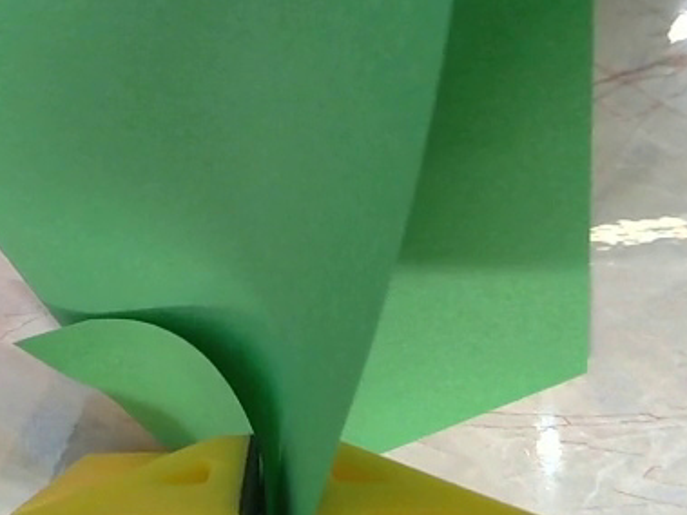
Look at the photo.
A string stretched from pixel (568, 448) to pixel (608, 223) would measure 5.6 cm.
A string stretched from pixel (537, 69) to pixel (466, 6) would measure 1.0 cm.
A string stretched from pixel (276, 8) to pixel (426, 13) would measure 1.5 cm.
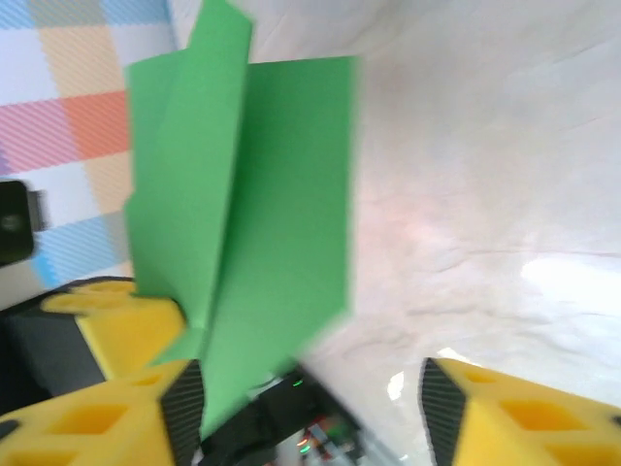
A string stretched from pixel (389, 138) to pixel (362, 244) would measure 9.1 cm.
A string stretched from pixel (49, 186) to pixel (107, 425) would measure 56.6 cm.
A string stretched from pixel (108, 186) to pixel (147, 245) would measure 46.5 cm.
